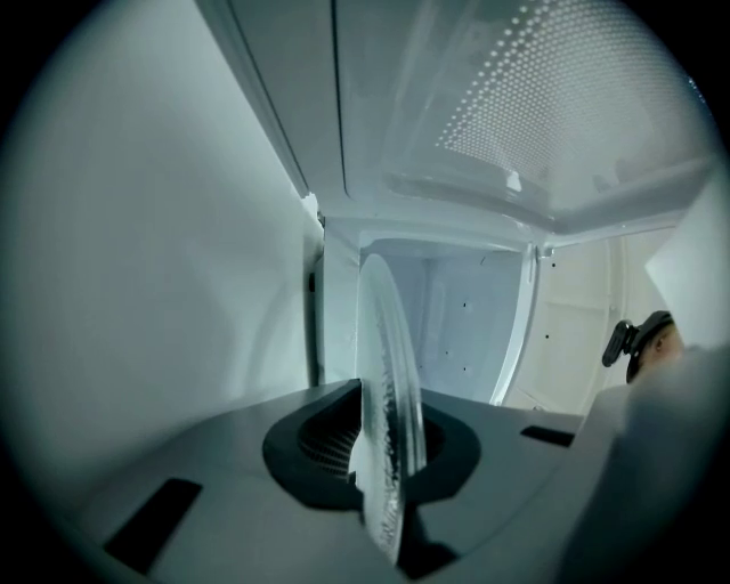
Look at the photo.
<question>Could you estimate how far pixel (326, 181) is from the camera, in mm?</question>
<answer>Approx. 78 millimetres</answer>
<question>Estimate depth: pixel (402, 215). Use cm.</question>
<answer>Approx. 11.4 centimetres</answer>
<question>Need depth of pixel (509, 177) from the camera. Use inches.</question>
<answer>Approx. 2.6 inches</answer>
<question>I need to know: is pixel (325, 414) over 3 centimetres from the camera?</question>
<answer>Yep</answer>
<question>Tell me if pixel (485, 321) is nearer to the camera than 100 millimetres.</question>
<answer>Nope</answer>
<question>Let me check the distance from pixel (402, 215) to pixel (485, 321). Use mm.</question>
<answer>Approx. 199 millimetres</answer>
